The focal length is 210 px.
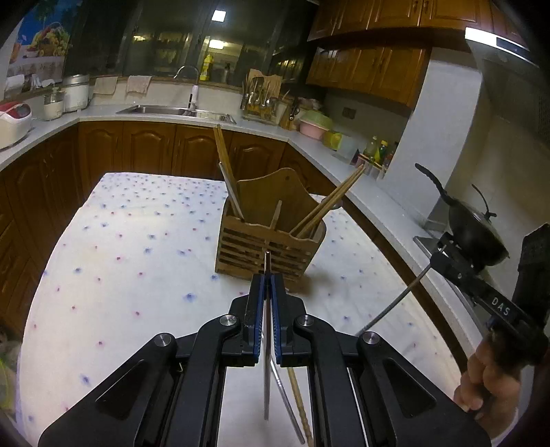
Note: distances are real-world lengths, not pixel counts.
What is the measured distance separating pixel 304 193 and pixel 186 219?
0.26 meters

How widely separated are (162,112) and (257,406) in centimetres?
166.6

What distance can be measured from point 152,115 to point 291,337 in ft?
4.52

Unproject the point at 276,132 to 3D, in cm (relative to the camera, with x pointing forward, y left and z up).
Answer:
(137.7, -7.9, 65.1)

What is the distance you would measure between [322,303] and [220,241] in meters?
0.21

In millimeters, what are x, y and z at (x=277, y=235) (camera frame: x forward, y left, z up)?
(292, -18, -12)

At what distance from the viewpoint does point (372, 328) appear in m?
0.32

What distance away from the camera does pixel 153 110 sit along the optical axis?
49.04 inches

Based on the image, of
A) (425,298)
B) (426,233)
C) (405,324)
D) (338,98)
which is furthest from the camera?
(338,98)

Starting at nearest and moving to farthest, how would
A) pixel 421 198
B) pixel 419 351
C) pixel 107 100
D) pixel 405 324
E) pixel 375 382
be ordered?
pixel 375 382
pixel 419 351
pixel 405 324
pixel 421 198
pixel 107 100

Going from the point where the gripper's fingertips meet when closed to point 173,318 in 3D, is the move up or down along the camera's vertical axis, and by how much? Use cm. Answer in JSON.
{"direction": "down", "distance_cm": 9.3}

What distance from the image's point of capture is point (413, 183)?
0.76 meters

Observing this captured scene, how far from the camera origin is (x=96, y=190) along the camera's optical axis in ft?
1.34

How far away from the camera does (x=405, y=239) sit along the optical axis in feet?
1.80

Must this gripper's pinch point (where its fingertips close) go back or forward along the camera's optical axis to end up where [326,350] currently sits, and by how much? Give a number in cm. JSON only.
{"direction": "back", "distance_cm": 7.0}

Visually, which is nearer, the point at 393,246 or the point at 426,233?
the point at 393,246

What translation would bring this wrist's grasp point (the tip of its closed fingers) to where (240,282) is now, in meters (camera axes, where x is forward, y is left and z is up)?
(0.213, 0.040, -0.058)

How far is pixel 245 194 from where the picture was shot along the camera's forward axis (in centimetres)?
33.0

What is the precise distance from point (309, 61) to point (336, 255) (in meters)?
1.97

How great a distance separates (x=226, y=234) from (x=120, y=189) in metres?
0.36

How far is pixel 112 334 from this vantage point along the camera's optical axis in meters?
0.20

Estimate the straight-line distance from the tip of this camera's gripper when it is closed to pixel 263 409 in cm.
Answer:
19.1

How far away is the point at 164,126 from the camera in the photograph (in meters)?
1.05

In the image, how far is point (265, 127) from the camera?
55.70 inches

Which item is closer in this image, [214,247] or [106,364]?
[106,364]

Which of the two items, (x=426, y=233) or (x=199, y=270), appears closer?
(x=199, y=270)

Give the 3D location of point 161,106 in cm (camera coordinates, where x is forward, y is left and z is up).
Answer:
(134.9, 82.5, 95.4)
